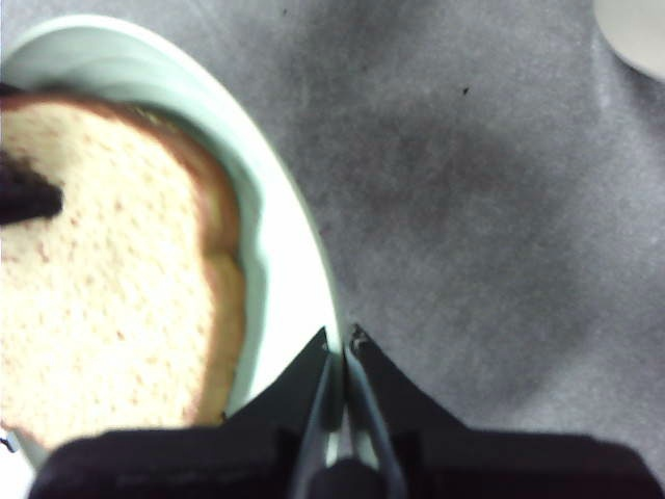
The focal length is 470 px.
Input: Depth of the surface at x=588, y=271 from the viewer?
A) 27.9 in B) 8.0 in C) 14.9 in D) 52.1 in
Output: B) 8.0 in
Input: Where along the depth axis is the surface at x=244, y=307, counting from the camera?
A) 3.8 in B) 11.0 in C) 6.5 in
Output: C) 6.5 in
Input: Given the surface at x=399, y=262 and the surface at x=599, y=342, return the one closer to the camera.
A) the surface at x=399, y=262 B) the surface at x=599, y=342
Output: B) the surface at x=599, y=342
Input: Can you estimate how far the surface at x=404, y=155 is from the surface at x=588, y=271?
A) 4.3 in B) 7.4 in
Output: A) 4.3 in
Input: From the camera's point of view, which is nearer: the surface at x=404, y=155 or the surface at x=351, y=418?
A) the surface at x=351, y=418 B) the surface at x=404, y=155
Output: A) the surface at x=351, y=418
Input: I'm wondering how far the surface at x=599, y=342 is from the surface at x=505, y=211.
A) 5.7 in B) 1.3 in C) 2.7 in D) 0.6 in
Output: C) 2.7 in
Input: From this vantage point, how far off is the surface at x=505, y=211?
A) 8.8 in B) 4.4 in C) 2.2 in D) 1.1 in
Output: A) 8.8 in
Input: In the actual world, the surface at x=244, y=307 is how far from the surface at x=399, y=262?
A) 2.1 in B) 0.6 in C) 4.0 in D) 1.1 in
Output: C) 4.0 in
